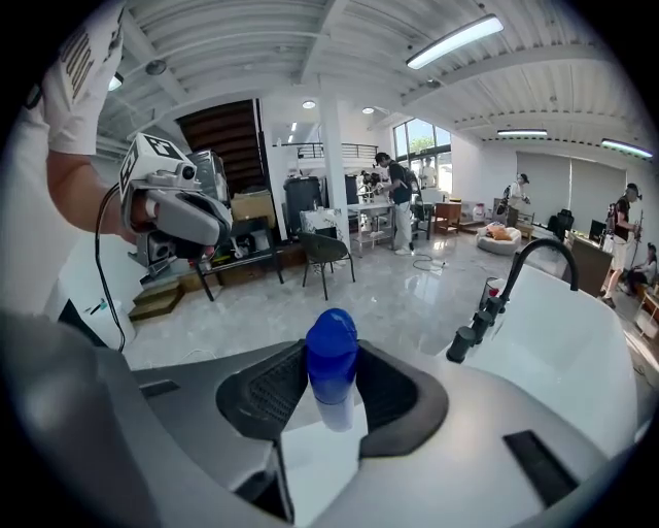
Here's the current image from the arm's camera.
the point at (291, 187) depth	2.3 m
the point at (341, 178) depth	2.2 m
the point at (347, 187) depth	2.5 m
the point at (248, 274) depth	2.2 m
